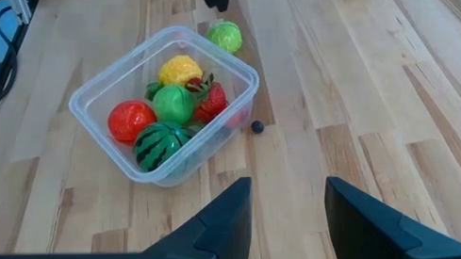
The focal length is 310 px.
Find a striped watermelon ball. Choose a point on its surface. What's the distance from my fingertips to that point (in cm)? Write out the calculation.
Where the fingertips would meet: at (292, 190), depth ≈ 10.9 cm
Striped watermelon ball: at (164, 137), depth ≈ 32.5 cm
Forward = object depth - fingertip depth = 32.5 - 10.9 = 21.6 cm
Right of the fingertips ≈ -11.5 cm
Down from the fingertips ≈ -2.0 cm
Straight-line distance = √(forward² + right² + down²) = √(21.6² + (-11.5)² + (-2.0)²) = 24.6 cm
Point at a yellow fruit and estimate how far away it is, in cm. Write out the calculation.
Position in the image: (180, 69)
Edge pixels: (159, 70), (202, 70)
Apparent span = 202 - 159 = 43 px
Actual span ≈ 5.6 cm
Distance from the camera = focal length × actual span / apparent span = 310 × 5.6 / 43 = 40.4 cm
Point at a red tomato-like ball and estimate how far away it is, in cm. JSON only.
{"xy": [132, 114], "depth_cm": 35.1}
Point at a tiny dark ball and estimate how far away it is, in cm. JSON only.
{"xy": [255, 125], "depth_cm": 37.9}
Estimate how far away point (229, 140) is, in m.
0.380
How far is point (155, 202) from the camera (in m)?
0.346
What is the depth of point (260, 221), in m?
0.321
